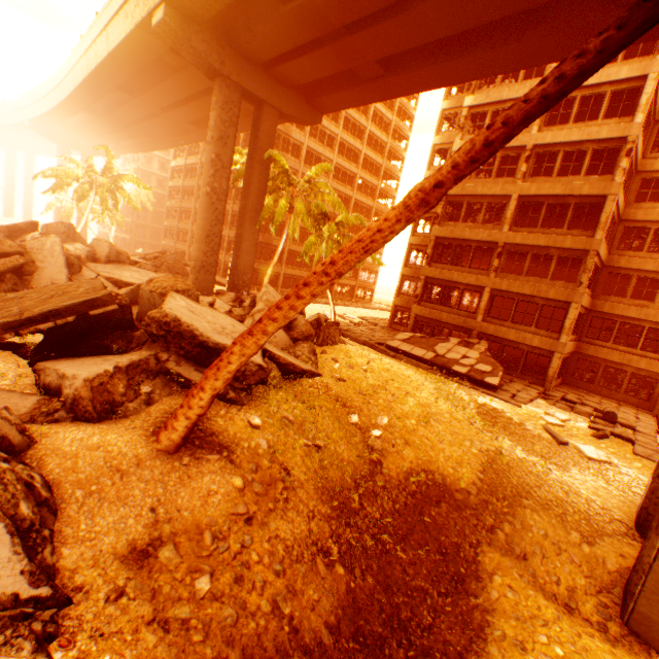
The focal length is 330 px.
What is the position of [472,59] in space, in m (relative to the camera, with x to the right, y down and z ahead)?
(6.92, -13.11, 15.98)

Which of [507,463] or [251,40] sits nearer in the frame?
[507,463]

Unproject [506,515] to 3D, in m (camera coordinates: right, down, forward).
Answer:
(4.95, 5.21, 9.23)

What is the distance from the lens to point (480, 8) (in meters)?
13.1

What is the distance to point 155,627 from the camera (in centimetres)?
387

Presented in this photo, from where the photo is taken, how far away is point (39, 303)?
22.7 ft

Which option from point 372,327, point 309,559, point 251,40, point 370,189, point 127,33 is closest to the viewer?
point 309,559

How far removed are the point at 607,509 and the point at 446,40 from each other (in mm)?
21093

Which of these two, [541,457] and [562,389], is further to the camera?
[562,389]

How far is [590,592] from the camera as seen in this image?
8.23 meters

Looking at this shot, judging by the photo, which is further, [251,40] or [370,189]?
[370,189]

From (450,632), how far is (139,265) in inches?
975

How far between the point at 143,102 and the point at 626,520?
1660 inches

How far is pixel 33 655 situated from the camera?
10.1 ft

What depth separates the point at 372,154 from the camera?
4656 cm

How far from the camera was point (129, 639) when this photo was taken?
3.64 meters

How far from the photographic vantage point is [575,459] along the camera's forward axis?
12.5 metres

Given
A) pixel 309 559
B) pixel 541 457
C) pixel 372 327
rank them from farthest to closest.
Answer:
pixel 372 327, pixel 541 457, pixel 309 559

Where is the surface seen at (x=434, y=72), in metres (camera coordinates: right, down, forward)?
(5.57, -13.68, 17.55)

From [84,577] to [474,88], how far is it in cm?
3047

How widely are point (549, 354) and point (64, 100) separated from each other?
49880 millimetres

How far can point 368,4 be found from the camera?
555 inches

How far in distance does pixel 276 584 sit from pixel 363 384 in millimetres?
7362
